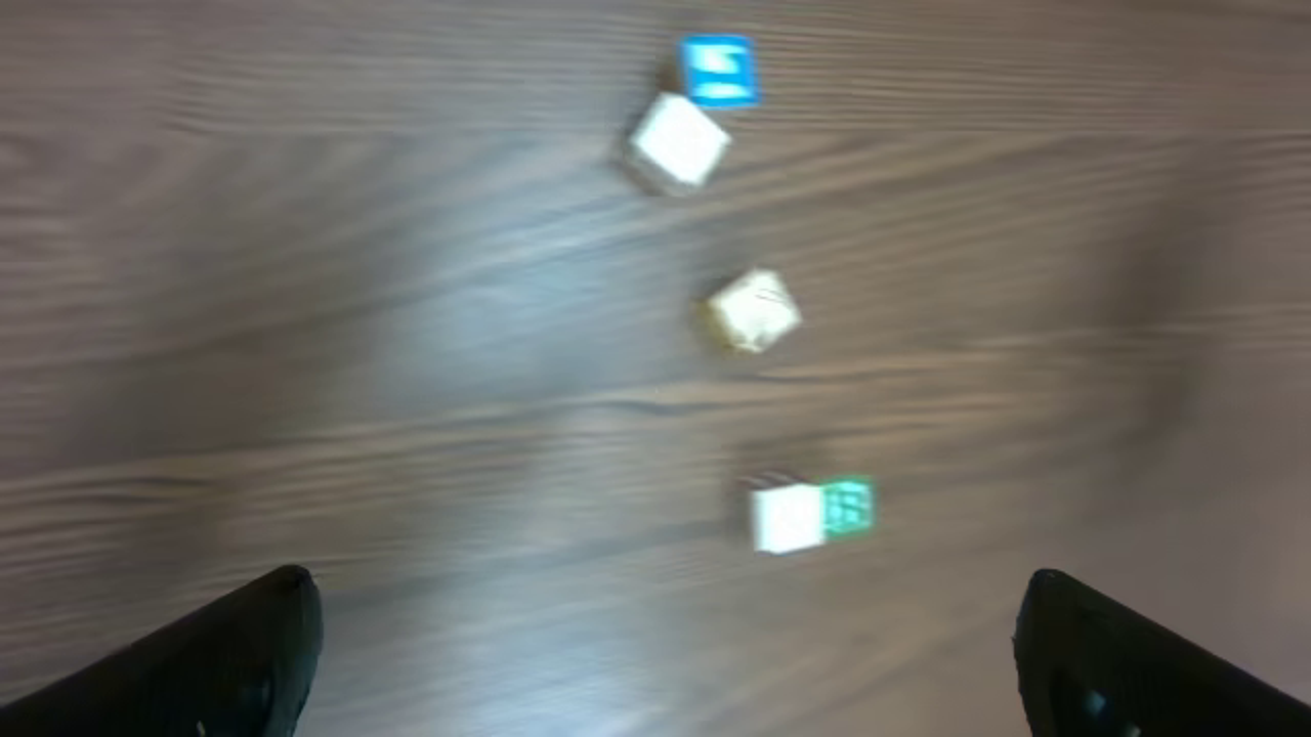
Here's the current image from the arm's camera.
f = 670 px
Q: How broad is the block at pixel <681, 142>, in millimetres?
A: 36 millimetres
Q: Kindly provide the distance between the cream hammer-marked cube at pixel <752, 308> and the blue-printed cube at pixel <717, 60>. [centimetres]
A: 11.1 centimetres
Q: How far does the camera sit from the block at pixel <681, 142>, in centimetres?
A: 29.1 centimetres
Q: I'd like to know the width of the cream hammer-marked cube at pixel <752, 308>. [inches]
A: 1.5 inches
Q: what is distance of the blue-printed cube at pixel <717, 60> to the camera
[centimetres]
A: 29.3 centimetres
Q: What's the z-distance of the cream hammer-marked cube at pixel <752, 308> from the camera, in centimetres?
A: 30.9 centimetres
